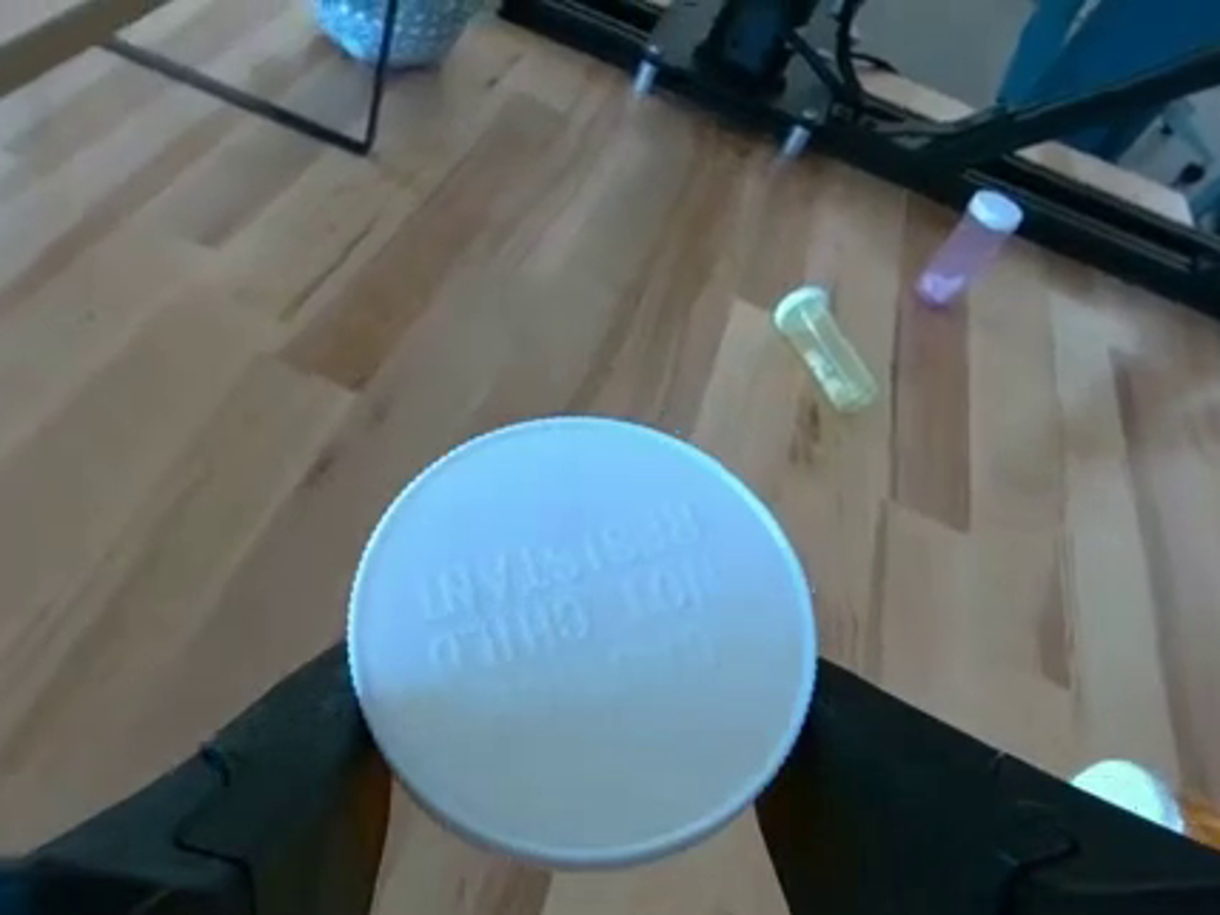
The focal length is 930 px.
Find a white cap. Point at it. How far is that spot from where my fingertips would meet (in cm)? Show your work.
Where the fingertips would meet: pixel (584, 682), depth ≈ 11.0 cm
White cap: pixel (585, 622), depth ≈ 8.8 cm
Ahead = object depth − fingertip depth = 8.8 − 11.0 = -2.2 cm
Right of the fingertips ≈ -0.2 cm
Down from the fingertips ≈ -0.9 cm
Straight-line distance = √(ahead² + right² + down²) = √((-2.2)² + (-0.2)² + (-0.9)²) = 2.4 cm
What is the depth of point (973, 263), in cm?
50.1
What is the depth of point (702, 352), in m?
0.444
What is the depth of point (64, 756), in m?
0.257
